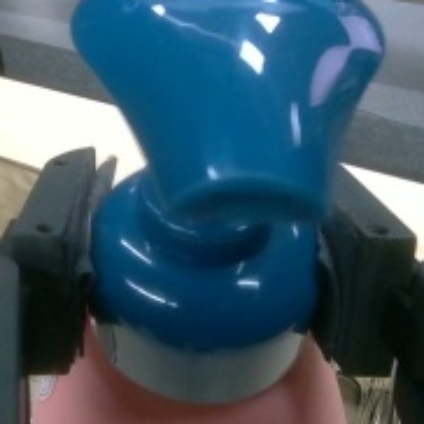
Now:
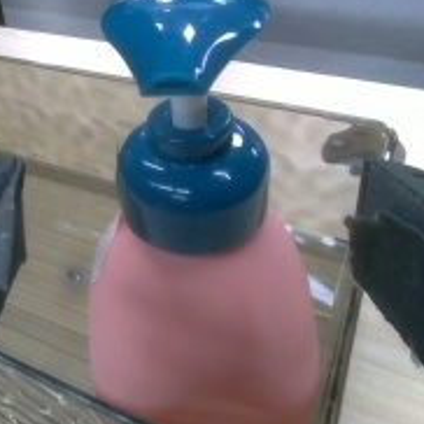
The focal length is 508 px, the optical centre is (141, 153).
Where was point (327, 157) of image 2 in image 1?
hidden
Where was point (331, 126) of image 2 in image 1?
hidden
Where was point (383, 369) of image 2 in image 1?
out of view
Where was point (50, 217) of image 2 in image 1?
hidden
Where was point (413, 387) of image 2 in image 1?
out of view
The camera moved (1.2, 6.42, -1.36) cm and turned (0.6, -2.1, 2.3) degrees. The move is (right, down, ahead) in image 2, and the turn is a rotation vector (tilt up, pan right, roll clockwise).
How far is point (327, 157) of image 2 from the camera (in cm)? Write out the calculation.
In image 1: hidden, so can't triangulate
Estimated depth ≈ 24.1 cm
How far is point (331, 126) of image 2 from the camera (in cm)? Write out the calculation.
In image 1: hidden, so can't triangulate
Estimated depth ≈ 22.8 cm
